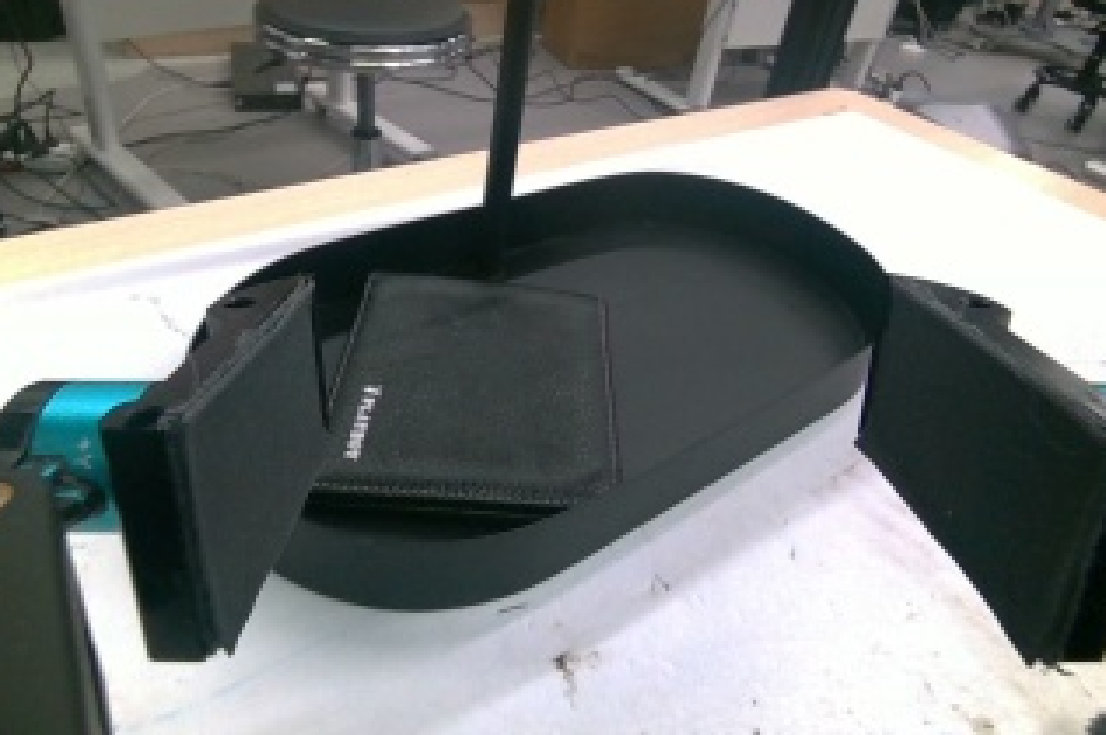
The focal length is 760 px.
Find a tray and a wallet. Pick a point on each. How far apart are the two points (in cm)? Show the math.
Tray: at (799, 271), depth ≈ 37.1 cm
Wallet: at (477, 397), depth ≈ 26.1 cm
Offset in the image plane ≈ 15.8 cm
Depth offset = 37.1 - 26.1 = 11.0 cm
Distance = sqrt(offset in the image plane^2 + depth offset^2) = sqrt(15.8^2 + 11.0^2) = 19.3 cm
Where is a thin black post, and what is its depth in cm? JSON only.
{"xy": [516, 68], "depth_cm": 28.8}
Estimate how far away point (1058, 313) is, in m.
0.386
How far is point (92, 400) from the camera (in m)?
0.077
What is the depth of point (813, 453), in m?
0.281
